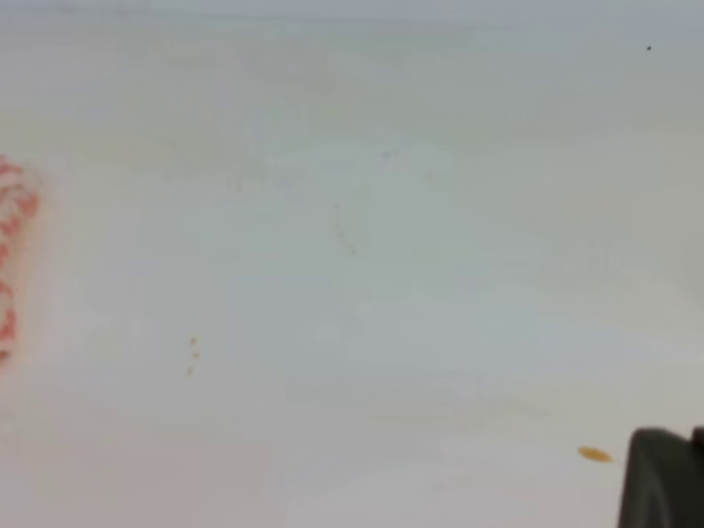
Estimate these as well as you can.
Depth of the small orange drop @ (594, 454) from the viewer, in centimetres?
=> about 27.8 centimetres
What's the camera's distance to the spot at (637, 99), in centimetres?
=> about 46.1 centimetres
Based on this photo, what's the distance between the spot at (578, 252) and the spot at (198, 504), in centimetres?
=> about 19.8 centimetres
